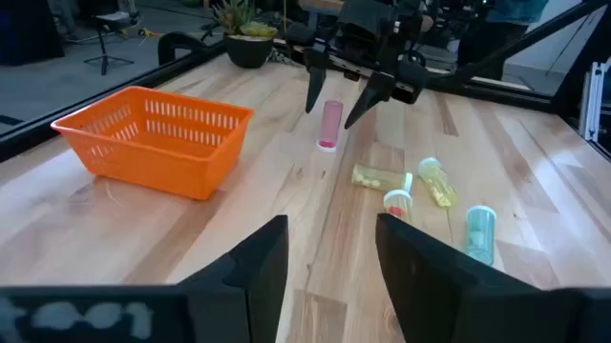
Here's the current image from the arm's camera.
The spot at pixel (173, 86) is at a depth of 50.9 cm.
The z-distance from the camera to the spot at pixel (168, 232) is 25.8 cm.
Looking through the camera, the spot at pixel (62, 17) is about 310.6 cm away.
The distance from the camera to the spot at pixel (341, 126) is 46.5 cm.
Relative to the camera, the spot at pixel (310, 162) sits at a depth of 37.3 cm.
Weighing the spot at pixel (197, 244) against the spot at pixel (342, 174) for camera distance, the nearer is the spot at pixel (197, 244).
